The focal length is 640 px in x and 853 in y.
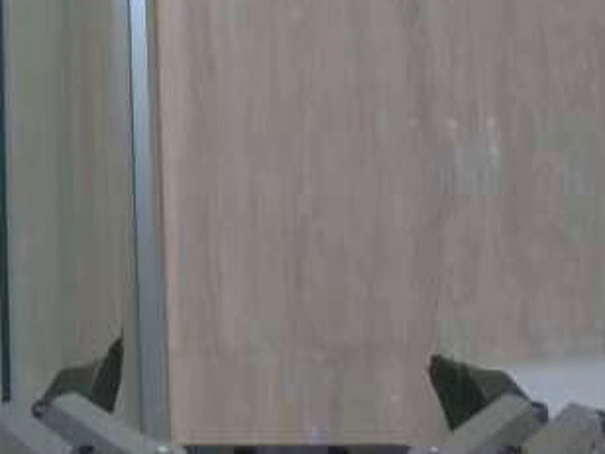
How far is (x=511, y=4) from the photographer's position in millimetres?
847

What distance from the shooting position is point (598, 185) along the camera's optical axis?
32.80 inches

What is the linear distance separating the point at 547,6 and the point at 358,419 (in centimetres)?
46.9

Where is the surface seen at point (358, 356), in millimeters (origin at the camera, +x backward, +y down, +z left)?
(-830, 122, -68)

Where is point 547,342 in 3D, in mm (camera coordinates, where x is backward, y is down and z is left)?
(-833, 108, -303)

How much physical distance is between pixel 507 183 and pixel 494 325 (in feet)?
0.45

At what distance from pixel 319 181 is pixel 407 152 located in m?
0.12

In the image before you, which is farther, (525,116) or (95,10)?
(525,116)

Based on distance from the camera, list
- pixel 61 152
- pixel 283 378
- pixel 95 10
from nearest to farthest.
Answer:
pixel 61 152, pixel 95 10, pixel 283 378

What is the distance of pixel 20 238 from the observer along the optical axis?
45.4 cm

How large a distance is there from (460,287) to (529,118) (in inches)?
7.35

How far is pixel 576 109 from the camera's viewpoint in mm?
838

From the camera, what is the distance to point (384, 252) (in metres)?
0.84

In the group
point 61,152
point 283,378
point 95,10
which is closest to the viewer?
point 61,152

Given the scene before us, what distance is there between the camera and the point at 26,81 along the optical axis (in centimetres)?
48.9

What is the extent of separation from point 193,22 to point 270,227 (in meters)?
0.23

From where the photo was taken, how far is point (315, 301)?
2.732 ft

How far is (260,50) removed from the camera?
847 millimetres

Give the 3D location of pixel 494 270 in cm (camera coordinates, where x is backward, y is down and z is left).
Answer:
(-83.8, 4.0, -24.1)

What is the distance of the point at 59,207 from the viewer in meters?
0.57

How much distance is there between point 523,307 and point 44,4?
2.051 ft

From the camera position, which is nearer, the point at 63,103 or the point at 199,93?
the point at 63,103

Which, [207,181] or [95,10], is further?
[207,181]
